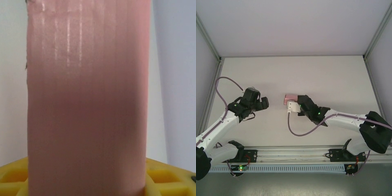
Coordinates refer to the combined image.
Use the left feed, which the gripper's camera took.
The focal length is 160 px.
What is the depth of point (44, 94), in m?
0.05
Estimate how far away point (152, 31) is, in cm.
45.8
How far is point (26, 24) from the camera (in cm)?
17.6
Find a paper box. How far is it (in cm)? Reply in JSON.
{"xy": [87, 102], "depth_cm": 5.2}
